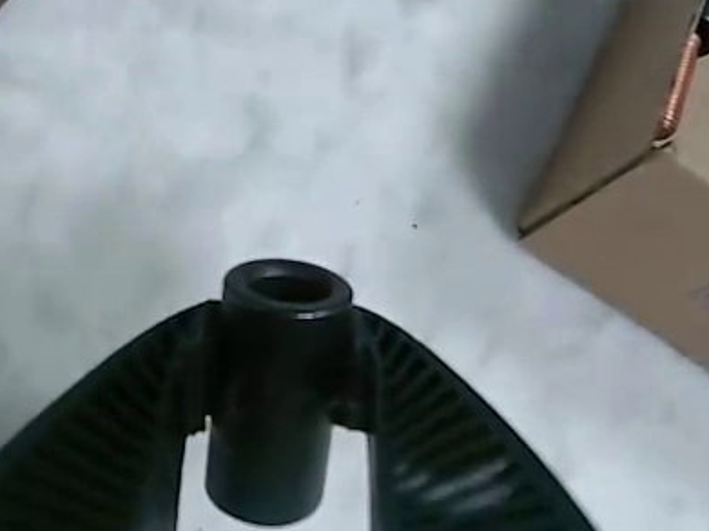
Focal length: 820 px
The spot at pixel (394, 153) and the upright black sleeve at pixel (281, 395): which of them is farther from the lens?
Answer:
Out of the spot at pixel (394, 153) and the upright black sleeve at pixel (281, 395), the one further from the camera is the spot at pixel (394, 153).
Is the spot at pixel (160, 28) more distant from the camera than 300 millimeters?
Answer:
No
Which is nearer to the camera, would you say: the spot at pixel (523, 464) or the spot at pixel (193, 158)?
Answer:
Of the spot at pixel (523, 464) and the spot at pixel (193, 158), the shallower in depth is the spot at pixel (523, 464).
